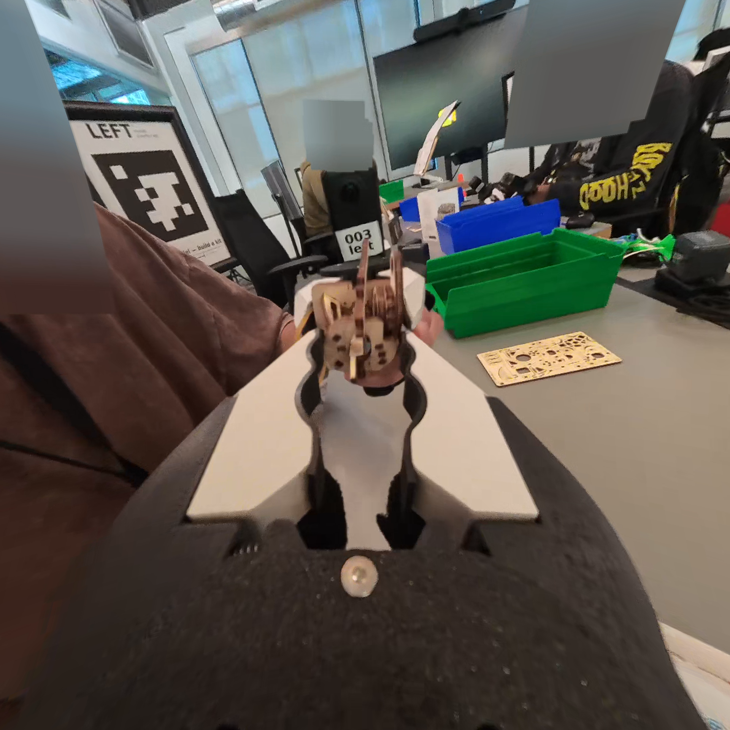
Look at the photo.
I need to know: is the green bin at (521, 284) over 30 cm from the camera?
Yes

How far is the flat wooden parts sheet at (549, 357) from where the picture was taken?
45.5 cm

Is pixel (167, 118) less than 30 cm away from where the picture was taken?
No

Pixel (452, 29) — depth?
282.2 cm

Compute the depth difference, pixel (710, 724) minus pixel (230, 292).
-26.0 cm

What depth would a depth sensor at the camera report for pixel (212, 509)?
6.3 cm

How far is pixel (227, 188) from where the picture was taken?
470.7 cm

